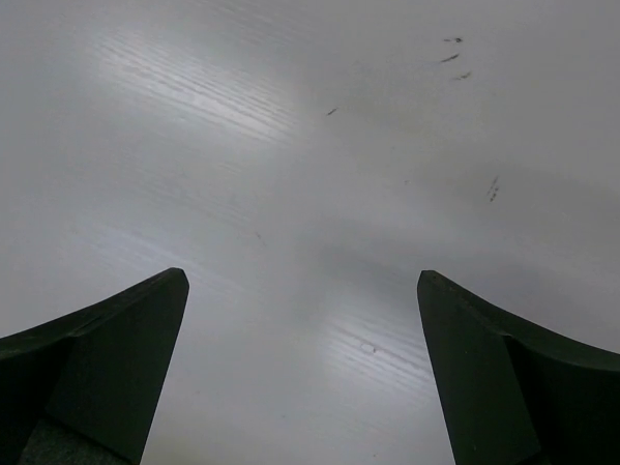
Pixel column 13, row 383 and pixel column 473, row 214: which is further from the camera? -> Of pixel column 13, row 383 and pixel column 473, row 214, the camera is farther from pixel column 473, row 214.
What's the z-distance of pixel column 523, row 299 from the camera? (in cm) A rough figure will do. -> Measured from the camera, pixel column 523, row 299 is 27 centimetres away.
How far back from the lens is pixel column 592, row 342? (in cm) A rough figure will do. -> Pixel column 592, row 342 sits 28 centimetres from the camera.
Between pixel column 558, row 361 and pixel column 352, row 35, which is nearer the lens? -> Of pixel column 352, row 35 and pixel column 558, row 361, the lower depth value goes to pixel column 558, row 361.
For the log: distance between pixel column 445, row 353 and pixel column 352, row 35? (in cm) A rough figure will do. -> The actual distance between pixel column 445, row 353 and pixel column 352, row 35 is close to 21 centimetres.
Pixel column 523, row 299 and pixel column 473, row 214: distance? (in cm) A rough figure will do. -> Pixel column 473, row 214 lies at a distance from pixel column 523, row 299 of about 7 centimetres.
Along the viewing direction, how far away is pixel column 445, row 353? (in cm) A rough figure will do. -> Pixel column 445, row 353 has a depth from the camera of 12 centimetres.
